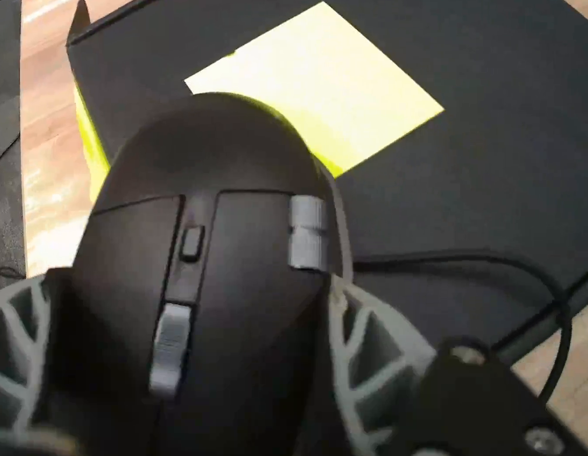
Could you figure out which of the spot at pixel (11, 319) and the mouse near (204, 169) is farther away?
[1] the spot at pixel (11, 319) [2] the mouse near (204, 169)
[2]
how far the mouse near (204, 169) from the spot at pixel (369, 117)
[1] 91 mm [2] 47 mm
[1]
Depth estimate for the spot at pixel (510, 342), please.
[1] 76 mm [2] 41 mm [3] 265 mm [4] 142 mm
[4]
Guess how far the spot at pixel (261, 95) is from the lens.
[1] 175 mm [2] 297 mm
[1]
Compared with the spot at pixel (249, 220), is the spot at pixel (369, 117) closer to the camera?
[1] No [2] Yes
[1]
Estimate the extra distance from the camera to the spot at pixel (277, 6) compared with the spot at pixel (240, 206).
[1] 66 mm [2] 97 mm [3] 30 mm [4] 45 mm
[2]
